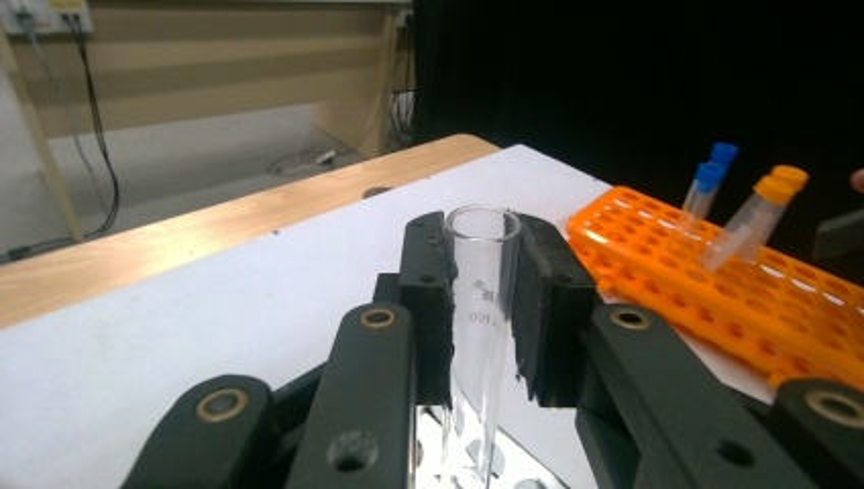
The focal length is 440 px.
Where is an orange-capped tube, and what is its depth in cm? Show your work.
Location: (759, 214)
Edge pixels: (717, 268), (785, 181)
Size in the image = √((785 - 717)² + (268 - 181)²) = 110 px
Physical size ≈ 7.8 cm
Depth = focal length × physical size / size in the image = 440 × 7.8 / 110 = 31.2 cm
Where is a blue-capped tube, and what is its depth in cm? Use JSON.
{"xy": [708, 188], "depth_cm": 32.7}
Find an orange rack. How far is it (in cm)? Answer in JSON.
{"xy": [714, 276], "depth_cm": 34.8}
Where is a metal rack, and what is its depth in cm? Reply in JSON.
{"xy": [479, 463], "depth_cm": 10.4}
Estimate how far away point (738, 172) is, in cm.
92.9
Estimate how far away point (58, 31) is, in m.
1.069
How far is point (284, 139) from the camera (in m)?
2.065
